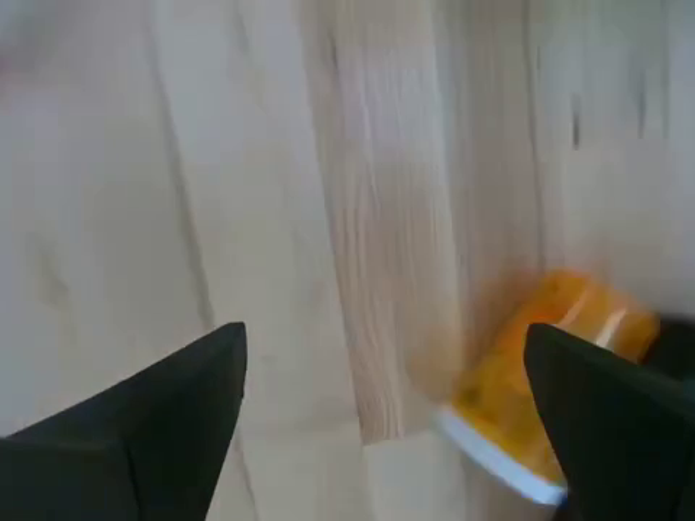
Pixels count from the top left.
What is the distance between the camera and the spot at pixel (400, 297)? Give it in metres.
0.170 metres
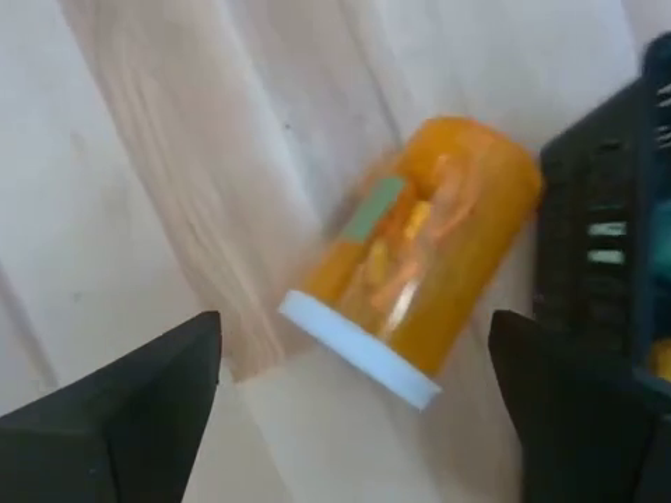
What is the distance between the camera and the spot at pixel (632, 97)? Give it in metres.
0.105 metres
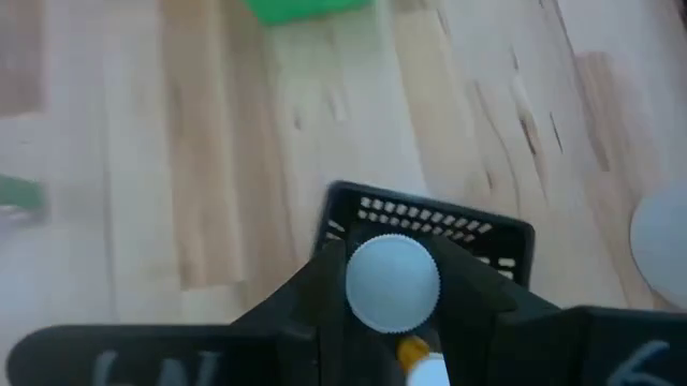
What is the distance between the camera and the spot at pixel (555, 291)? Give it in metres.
0.228 metres
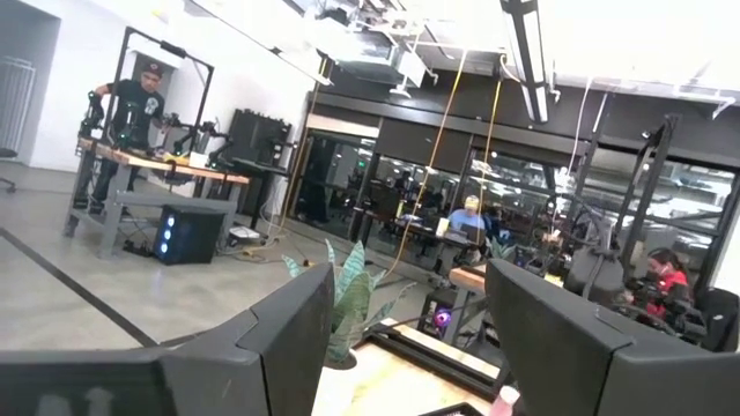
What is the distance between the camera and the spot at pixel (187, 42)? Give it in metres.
4.003 metres
